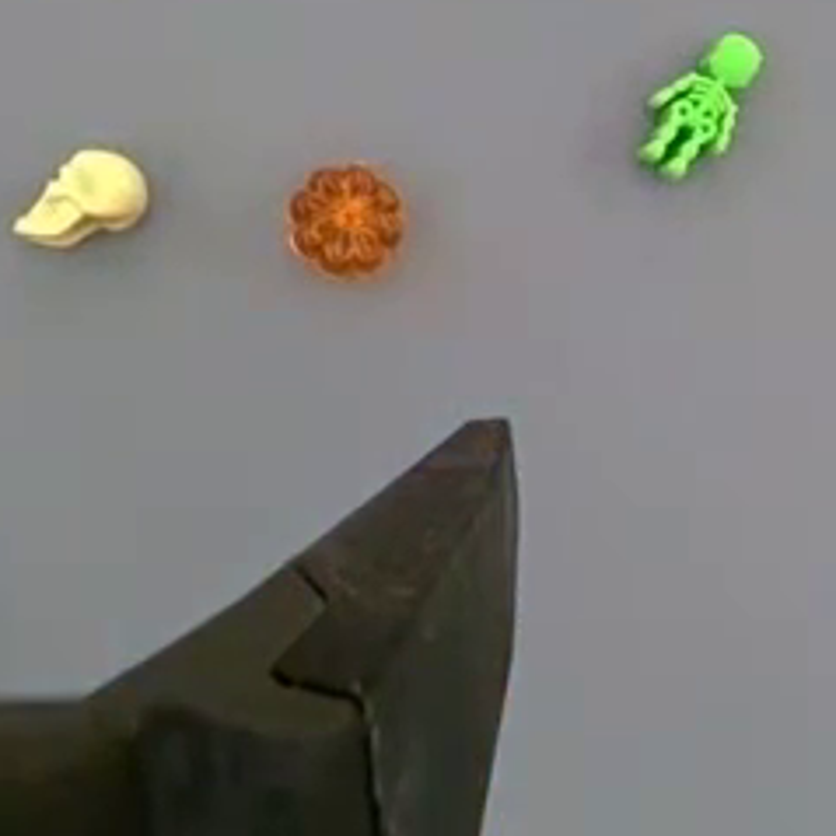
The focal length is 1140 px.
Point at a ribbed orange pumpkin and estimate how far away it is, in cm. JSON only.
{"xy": [344, 222], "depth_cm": 23.1}
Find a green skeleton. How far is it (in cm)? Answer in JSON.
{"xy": [694, 110], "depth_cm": 24.7}
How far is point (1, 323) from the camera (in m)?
0.220
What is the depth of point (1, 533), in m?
0.218
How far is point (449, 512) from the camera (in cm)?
8.4
